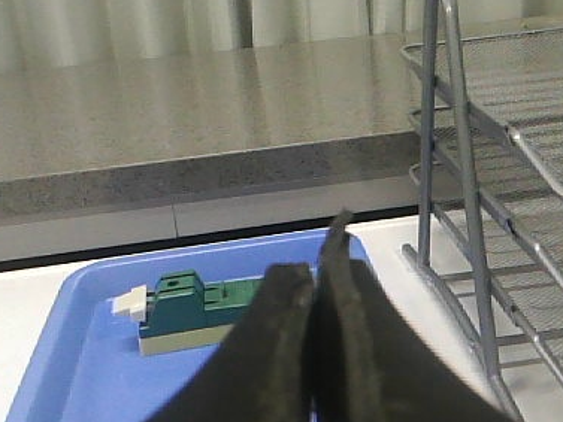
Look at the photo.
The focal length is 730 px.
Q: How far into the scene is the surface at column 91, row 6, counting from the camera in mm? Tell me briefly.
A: I'd say 1224 millimetres.
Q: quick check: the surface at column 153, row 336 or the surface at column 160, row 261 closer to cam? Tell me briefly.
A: The surface at column 153, row 336 is nearer the lens.
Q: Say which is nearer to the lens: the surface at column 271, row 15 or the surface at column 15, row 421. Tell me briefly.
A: The surface at column 15, row 421, by the look of it.
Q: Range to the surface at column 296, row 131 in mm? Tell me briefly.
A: The surface at column 296, row 131 sits about 776 millimetres away.
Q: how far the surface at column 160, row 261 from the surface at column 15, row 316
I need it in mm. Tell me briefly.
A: Best guess: 133 millimetres.
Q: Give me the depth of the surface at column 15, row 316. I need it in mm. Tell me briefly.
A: Maybe 673 millimetres.
